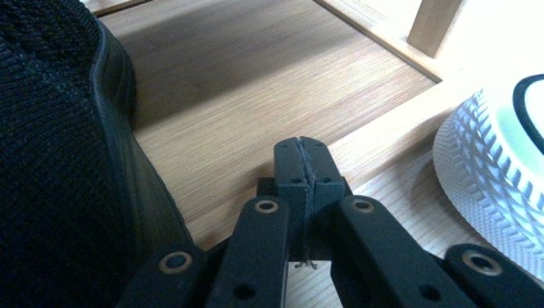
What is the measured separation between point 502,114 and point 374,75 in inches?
3.07

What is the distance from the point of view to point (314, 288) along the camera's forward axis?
97 millimetres

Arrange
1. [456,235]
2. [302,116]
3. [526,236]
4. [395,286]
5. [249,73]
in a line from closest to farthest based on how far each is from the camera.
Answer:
1. [395,286]
2. [526,236]
3. [456,235]
4. [302,116]
5. [249,73]

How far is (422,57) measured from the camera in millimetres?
155

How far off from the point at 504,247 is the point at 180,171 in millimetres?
124

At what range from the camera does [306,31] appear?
0.18 meters

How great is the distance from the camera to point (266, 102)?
5.83 inches

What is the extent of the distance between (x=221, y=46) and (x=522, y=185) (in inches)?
6.42

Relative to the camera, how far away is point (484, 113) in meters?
0.09

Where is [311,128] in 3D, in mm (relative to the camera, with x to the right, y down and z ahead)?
(19, -12, 137)

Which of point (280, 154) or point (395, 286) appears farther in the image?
point (280, 154)

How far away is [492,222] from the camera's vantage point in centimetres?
8.6

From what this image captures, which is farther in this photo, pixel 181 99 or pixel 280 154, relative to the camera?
pixel 181 99

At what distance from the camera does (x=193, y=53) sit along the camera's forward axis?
17.5 centimetres

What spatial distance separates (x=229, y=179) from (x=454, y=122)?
9.1cm

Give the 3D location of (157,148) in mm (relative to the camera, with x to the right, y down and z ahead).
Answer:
(-56, -3, 134)

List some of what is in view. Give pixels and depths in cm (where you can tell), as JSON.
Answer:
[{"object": "dark knit shoe", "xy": [58, 148]}, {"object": "ribbed white sole", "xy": [494, 167], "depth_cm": 8.3}]

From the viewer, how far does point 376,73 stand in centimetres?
15.5
